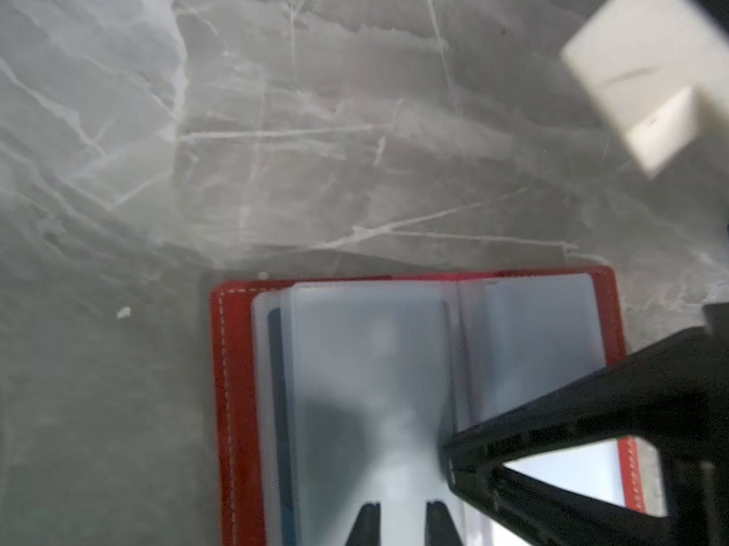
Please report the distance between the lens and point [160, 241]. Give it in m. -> 0.127 m.
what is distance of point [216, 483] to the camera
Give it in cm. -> 11.8 cm.
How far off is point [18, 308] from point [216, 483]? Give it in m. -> 0.069 m.
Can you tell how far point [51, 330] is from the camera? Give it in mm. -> 117 mm.
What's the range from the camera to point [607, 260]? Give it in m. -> 0.165 m.
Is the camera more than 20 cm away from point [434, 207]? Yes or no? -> No.
